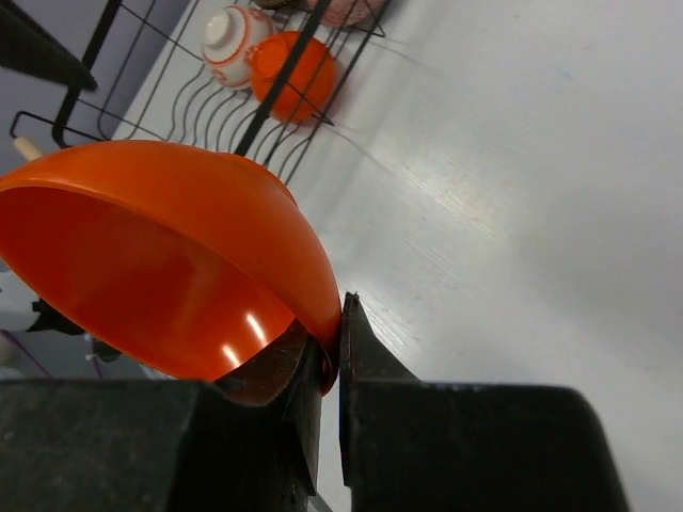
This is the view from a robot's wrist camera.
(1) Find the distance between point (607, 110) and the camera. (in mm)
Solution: ~397 millimetres
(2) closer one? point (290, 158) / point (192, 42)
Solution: Point (290, 158)
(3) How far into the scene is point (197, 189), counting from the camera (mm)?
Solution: ~98 millimetres
